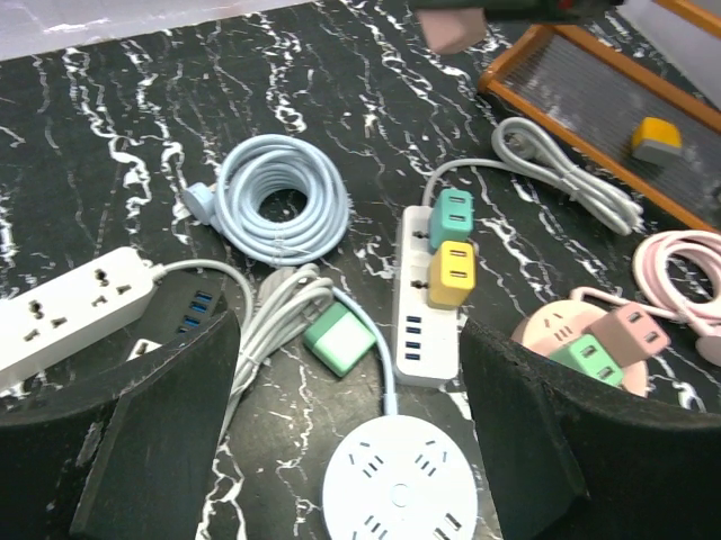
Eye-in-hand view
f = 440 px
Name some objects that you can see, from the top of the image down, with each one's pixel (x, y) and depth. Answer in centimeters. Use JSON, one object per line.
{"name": "wooden framed tray", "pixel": [587, 93], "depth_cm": 54.0}
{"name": "yellow cube adapter", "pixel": [657, 141], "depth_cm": 47.8}
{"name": "coiled white cable", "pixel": [523, 147], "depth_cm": 47.0}
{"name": "coiled light blue cable", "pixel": [261, 165], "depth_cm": 37.5}
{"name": "teal cube adapter", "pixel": [452, 213], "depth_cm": 35.2}
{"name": "coiled pink cable", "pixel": [650, 259], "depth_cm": 43.5}
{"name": "yellow cube adapter", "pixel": [452, 271], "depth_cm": 33.0}
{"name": "round pink power strip", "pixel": [555, 324], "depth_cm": 37.2}
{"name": "white power strip", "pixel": [41, 326], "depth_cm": 31.9}
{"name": "green cube adapter", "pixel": [337, 336], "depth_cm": 34.7}
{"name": "white power strip", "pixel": [425, 341], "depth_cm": 35.0}
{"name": "green cube adapter", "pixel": [585, 356], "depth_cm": 31.4}
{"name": "round white power strip", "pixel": [394, 477], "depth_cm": 30.5}

